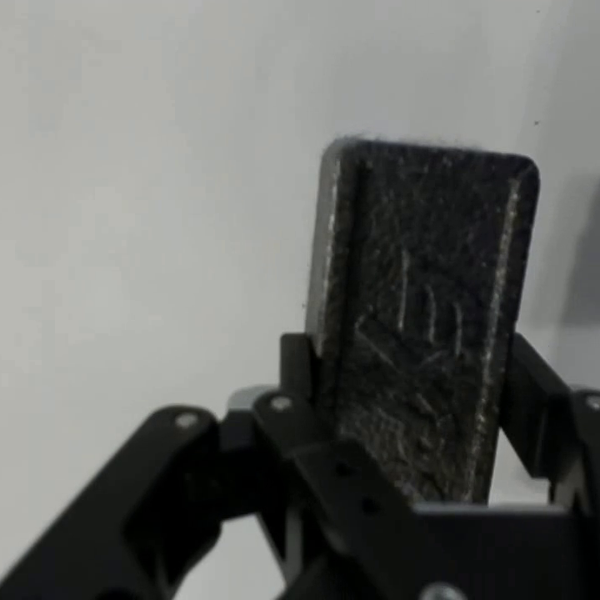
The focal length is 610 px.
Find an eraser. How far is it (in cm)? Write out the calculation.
Pixel: (427, 249)
Edges: (308, 311), (511, 333)
Size in pixels = √((511 − 308)² + (333 − 311)²) = 204 px
Physical size ≈ 5.1 cm
Depth = focal length × physical size / size in pixels = 610 × 5.1 / 204 = 15.2 cm
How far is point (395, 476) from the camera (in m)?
0.159
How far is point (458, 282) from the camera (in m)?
0.152
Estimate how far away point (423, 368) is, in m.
0.155
